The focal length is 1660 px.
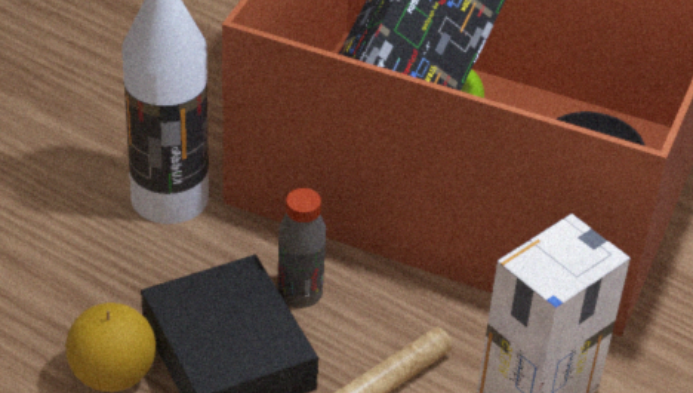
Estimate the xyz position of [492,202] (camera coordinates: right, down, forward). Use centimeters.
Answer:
(12.8, 0.5, 147.0)

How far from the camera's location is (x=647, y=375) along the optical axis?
1482mm

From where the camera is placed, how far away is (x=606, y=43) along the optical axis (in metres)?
1.683

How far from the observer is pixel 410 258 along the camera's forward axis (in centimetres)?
155.8

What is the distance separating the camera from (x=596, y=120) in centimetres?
168.1

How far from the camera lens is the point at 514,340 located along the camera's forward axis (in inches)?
54.12

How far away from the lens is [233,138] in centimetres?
154.9

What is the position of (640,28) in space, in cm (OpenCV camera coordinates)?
(28.9, -16.5, 165.5)

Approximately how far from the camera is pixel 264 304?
146.1cm

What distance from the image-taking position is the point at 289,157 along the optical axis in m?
1.536

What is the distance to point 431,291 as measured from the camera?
154.3 cm

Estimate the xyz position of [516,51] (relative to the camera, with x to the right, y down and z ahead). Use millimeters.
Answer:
(175, -150, 1734)
